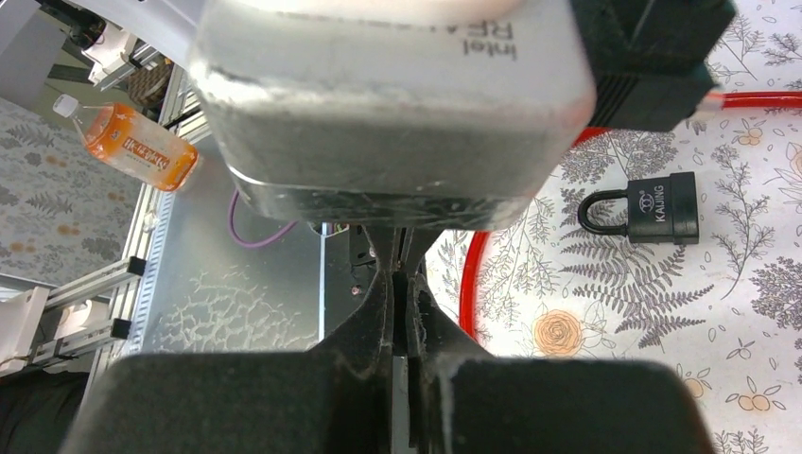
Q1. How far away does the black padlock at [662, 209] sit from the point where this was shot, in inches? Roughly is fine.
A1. 13 in

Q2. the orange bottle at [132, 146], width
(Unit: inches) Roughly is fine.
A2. 4 in

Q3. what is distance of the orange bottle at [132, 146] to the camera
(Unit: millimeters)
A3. 641 mm

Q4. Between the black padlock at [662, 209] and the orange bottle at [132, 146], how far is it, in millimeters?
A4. 720 mm

